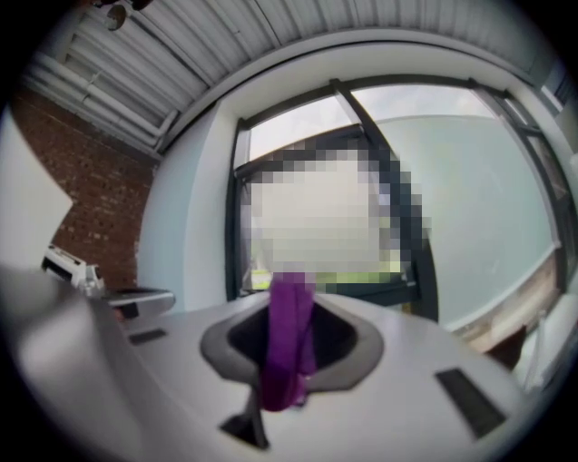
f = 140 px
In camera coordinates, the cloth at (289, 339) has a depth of 8 centimeters.
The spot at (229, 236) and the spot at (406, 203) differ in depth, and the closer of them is the spot at (406, 203).
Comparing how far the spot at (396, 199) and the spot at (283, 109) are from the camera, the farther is the spot at (283, 109).
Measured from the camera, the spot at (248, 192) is 89 centimeters away.
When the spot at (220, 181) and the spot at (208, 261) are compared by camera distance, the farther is the spot at (220, 181).
